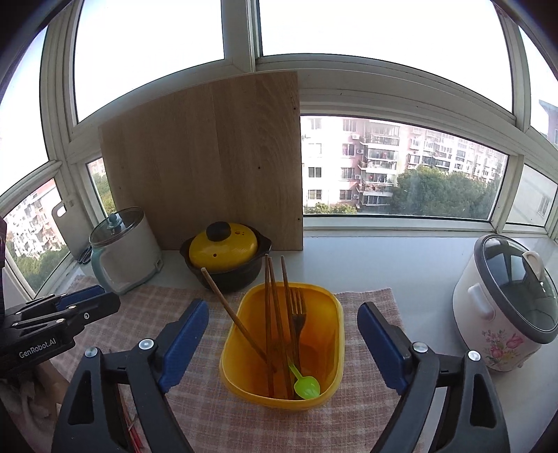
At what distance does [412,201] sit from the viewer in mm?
551

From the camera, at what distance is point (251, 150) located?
41.1cm

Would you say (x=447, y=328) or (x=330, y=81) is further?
(x=330, y=81)

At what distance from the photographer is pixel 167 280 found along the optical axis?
18.40 inches

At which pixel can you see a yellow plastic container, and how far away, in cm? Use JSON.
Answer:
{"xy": [244, 380], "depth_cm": 21.2}

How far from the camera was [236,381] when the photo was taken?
185 mm

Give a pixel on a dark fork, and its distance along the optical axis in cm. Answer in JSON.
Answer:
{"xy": [299, 314], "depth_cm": 25.2}

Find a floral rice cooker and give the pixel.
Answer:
(506, 307)

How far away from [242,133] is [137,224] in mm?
310

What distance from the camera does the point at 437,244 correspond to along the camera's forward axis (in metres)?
0.507

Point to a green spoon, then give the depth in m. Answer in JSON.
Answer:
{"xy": [307, 385], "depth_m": 0.176}

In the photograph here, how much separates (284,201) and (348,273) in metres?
0.213

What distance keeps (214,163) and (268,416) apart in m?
0.480

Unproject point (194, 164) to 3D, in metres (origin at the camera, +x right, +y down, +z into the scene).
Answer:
(-0.195, -0.175, 0.431)

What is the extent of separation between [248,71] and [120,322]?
611 millimetres

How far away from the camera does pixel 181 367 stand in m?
0.075

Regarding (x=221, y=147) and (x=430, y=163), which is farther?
(x=430, y=163)

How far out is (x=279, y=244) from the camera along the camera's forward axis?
20.76 inches

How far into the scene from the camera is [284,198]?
46.2 centimetres

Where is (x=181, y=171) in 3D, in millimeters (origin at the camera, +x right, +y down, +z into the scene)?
(-231, -163, 442)

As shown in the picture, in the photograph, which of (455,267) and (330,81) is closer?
(330,81)

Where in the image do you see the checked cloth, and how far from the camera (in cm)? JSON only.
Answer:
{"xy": [366, 411], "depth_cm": 21.8}
